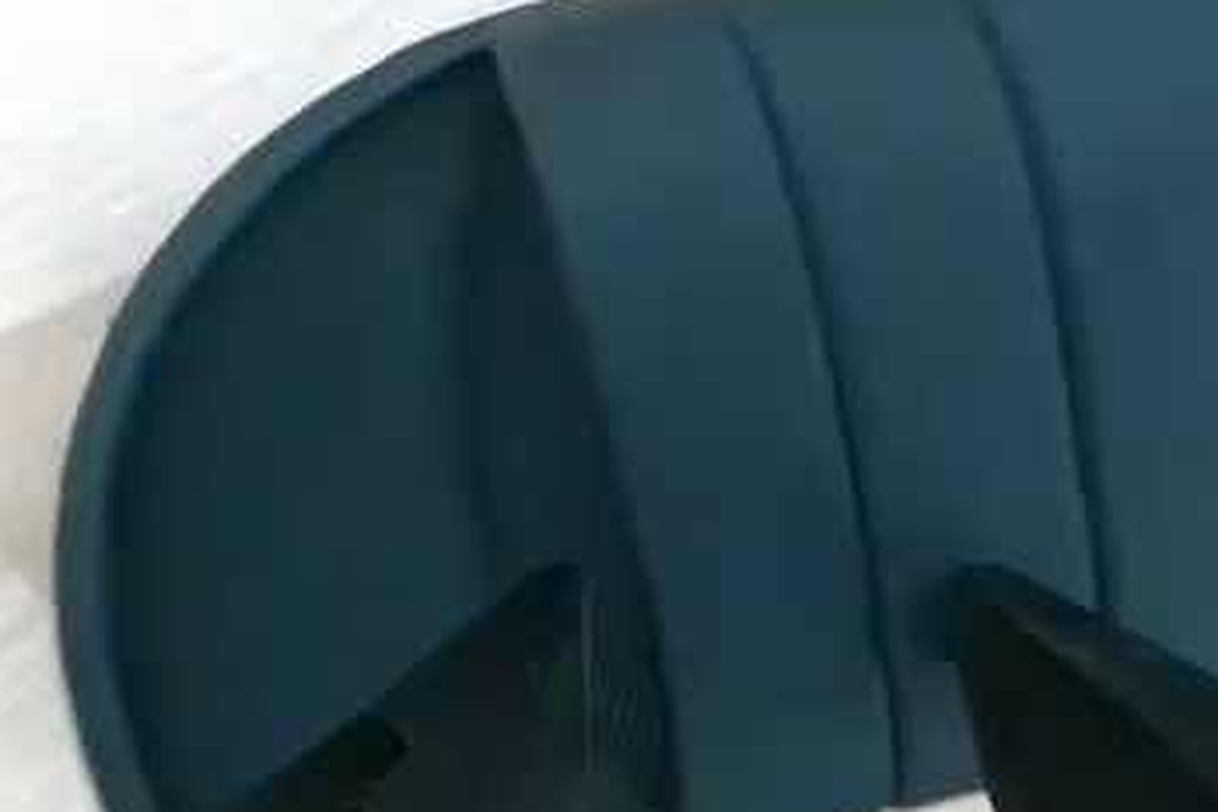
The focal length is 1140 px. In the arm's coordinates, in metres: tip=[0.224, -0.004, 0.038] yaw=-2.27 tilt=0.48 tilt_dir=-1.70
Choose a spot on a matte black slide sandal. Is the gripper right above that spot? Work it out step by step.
Matte black slide sandal: pixel (876, 432)
Where the gripper would land: (767, 598)
Offset right in the image ≈ 0.010 m
Offset up in the image ≈ 0.016 m
Image right, in the arm's axes = (cos(yaw), sin(yaw)) = (cos(-2.27), sin(-2.27)) = (-0.644, -0.765)
Image up, in the arm's axes = (-sin(yaw), cos(yaw)) = (0.765, -0.644)
Move = offset right × image right + offset up × image up = 0.010 × (-0.644, -0.765) + 0.016 × (0.765, -0.644) = (0.006, -0.018) m
Goal = tip + move = (0.224, -0.004) + (0.006, -0.018) = (0.230, -0.022) m
Length of the move = √(0.006² + (-0.018)²) = 0.019 m
Lined up (within 0.02 m)? 0.019 < 0.02, so yes
